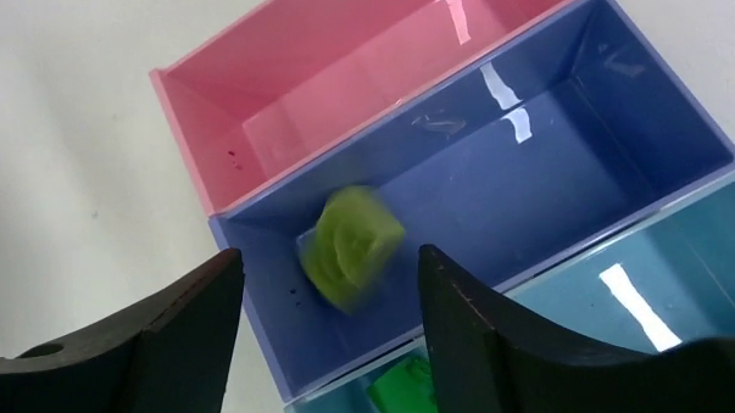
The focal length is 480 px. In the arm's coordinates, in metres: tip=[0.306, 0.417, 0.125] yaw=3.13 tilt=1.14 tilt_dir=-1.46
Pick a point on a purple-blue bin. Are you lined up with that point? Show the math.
Purple-blue bin: at (589, 132)
Spot straight below the gripper: (376, 275)
Offset right in the picture ≈ 0.098 m
Offset up in the picture ≈ 0.063 m
Picture right, in the arm's axes = (cos(yaw), sin(yaw)) = (cos(3.13), sin(3.13)) = (-1.000, 0.012)
Picture up, in the arm's axes = (-sin(yaw), cos(yaw)) = (-0.012, -1.000)
Move = offset right × picture right + offset up × picture up = 0.098 × (-1.000, 0.012) + 0.063 × (-0.012, -1.000) = (-0.099, -0.062) m
Target = tip + move = (0.306, 0.417) + (-0.099, -0.062) = (0.207, 0.355) m
Distance to move = √((-0.099)² + (-0.062)²) = 0.117 m
Lined up (within 0.02 m)? 0.117 ≥ 0.02, so no
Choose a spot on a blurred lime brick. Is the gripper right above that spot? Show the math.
Blurred lime brick: at (351, 244)
Spot straight below the gripper: (376, 275)
Offset right in the picture ≈ -0.008 m
Offset up in the picture ≈ 0.013 m
Picture right, in the arm's axes = (cos(yaw), sin(yaw)) = (cos(3.13), sin(3.13)) = (-1.000, 0.012)
Picture up, in the arm's axes = (-sin(yaw), cos(yaw)) = (-0.012, -1.000)
Move = offset right × picture right + offset up × picture up = -0.008 × (-1.000, 0.012) + 0.013 × (-0.012, -1.000) = (0.008, -0.013) m
Target = tip + move = (0.306, 0.417) + (0.008, -0.013) = (0.314, 0.404) m
Distance to move = √(0.008² + (-0.013)²) = 0.015 m
Lined up (within 0.02 m)? 0.015 < 0.02, so yes
